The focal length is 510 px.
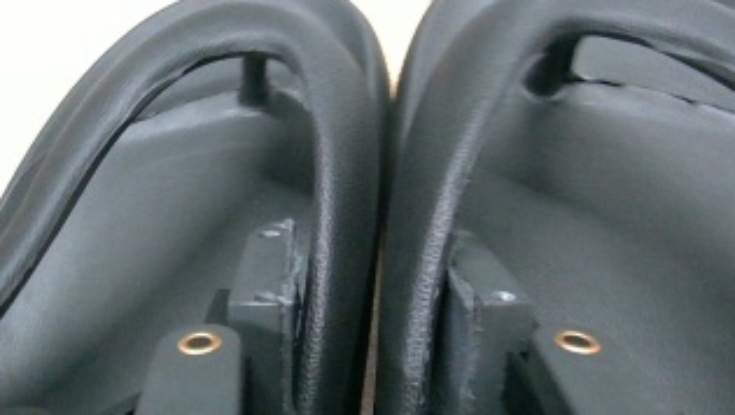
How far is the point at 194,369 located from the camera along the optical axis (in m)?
0.062

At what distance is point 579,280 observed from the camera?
145 mm

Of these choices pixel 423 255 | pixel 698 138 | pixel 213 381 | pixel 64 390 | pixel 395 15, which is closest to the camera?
pixel 213 381

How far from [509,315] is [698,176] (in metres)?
0.131

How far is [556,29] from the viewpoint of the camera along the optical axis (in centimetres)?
10.8

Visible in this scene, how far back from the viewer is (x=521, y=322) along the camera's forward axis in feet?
0.249

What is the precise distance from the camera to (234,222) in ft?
0.539

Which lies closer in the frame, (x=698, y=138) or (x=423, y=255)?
(x=423, y=255)

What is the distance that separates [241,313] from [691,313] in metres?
0.124

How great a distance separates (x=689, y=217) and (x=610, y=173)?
0.026 meters

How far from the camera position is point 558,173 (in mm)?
172

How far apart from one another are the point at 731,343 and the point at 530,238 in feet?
0.174

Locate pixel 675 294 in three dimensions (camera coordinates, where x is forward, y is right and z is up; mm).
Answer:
(145, 83, -24)

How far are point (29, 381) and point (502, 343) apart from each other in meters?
0.132

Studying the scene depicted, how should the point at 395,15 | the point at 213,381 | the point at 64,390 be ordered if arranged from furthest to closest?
the point at 395,15, the point at 64,390, the point at 213,381

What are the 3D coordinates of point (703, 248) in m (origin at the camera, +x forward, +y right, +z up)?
(0.156, 0.096, -0.012)

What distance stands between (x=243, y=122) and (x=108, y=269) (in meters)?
0.068

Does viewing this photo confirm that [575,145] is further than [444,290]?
Yes

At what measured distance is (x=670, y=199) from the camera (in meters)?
0.169

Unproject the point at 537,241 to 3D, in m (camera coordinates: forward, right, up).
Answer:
(0.154, 0.049, -0.010)

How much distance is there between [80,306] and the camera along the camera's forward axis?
0.151 meters

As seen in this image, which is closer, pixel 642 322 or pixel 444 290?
pixel 444 290

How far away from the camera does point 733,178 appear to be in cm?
17.1
